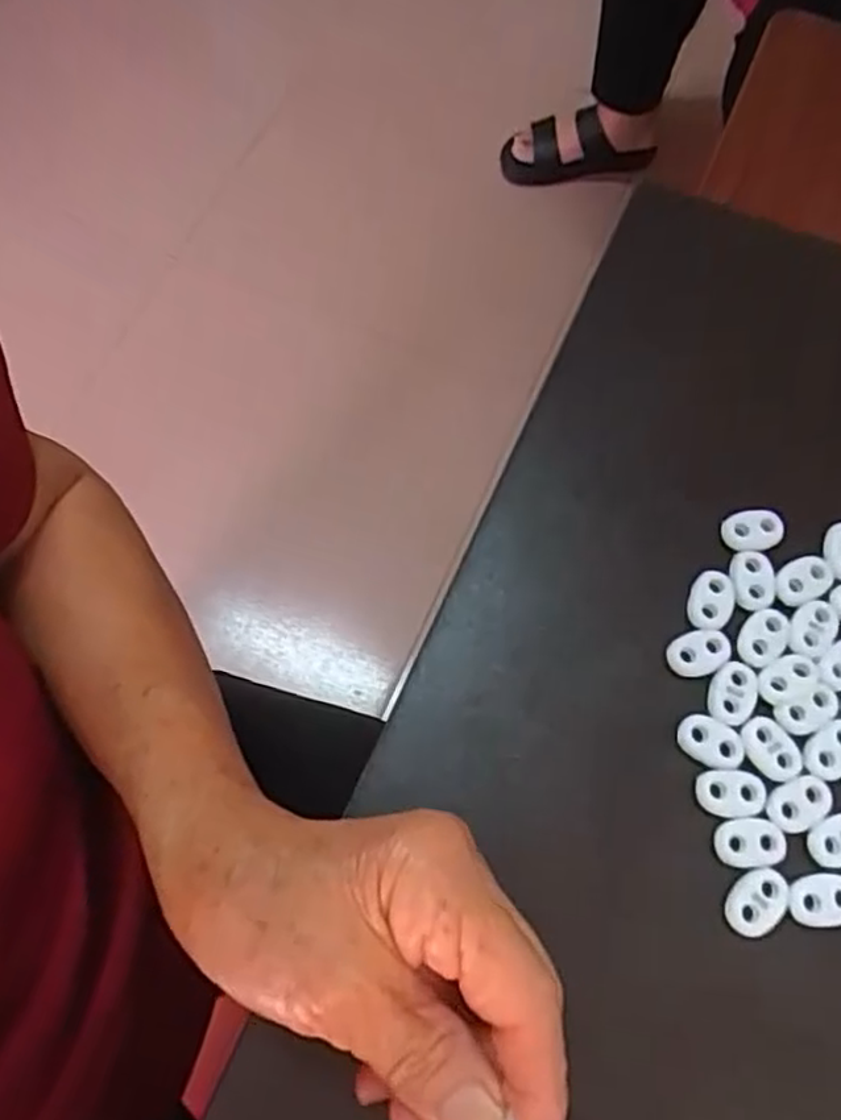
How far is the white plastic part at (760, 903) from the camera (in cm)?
26.3
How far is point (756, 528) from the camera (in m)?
0.30
